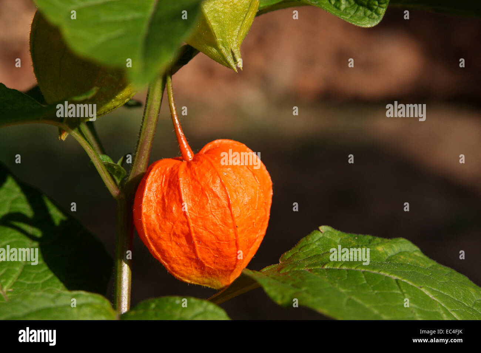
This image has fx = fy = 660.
Could you tell me whether the orange fruit pod would fit into a gap 100 mm wide? Answer yes or no.
Answer:
yes
Let's figure out how wide the plant stem seen at (129, 196) is.
Answer:
6 mm
Okay, and how long is the orange fruit pod?
Answer:
74 mm
